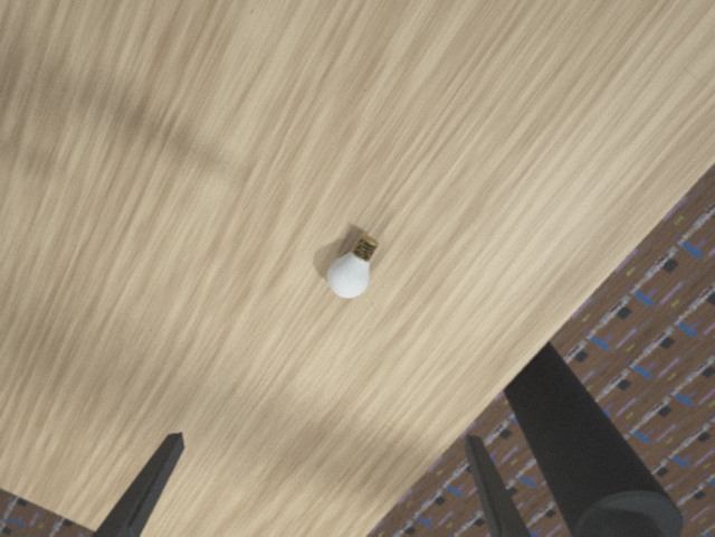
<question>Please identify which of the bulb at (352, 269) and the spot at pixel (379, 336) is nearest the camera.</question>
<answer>The bulb at (352, 269) is closest.</answer>
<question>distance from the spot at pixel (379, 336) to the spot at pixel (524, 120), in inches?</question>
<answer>I'd say 7.1 inches.</answer>
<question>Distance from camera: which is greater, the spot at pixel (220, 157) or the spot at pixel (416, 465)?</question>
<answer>The spot at pixel (416, 465) sits farther back.</answer>
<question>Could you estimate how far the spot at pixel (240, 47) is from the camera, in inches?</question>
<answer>10.6 inches.</answer>
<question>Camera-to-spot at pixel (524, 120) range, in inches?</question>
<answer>Somewhere near 11.0 inches.</answer>
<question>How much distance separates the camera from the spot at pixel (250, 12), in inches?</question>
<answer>Looks like 10.3 inches.</answer>
